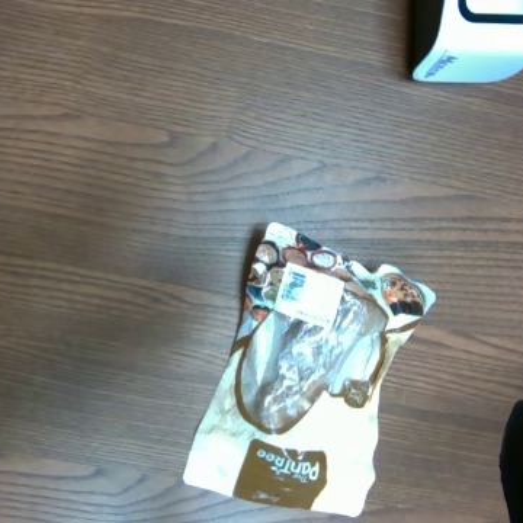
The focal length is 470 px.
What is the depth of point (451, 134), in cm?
40.5
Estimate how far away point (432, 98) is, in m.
0.402
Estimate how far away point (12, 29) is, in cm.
37.3
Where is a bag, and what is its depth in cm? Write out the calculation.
Location: (285, 440)
Edges: (233, 353), (377, 402)
Size in pixels = √((377 − 233)² + (402 − 353)²) = 152 px
Actual size ≈ 13.0 cm
Distance from the camera = focal length × actual size ÷ size in pixels = 470 × 13.0 ÷ 152 = 40.2 cm
